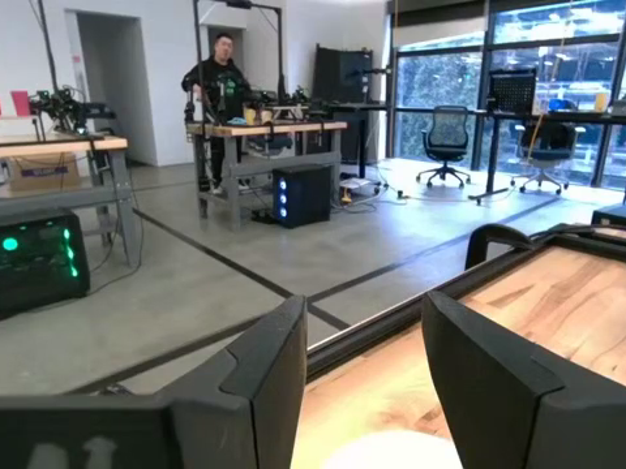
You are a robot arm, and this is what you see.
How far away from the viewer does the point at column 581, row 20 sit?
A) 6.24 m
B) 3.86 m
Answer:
B
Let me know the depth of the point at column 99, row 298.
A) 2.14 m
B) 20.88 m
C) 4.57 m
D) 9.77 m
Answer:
A
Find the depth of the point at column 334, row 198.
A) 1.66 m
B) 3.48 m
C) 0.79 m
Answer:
B
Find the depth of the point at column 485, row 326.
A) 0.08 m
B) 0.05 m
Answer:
A
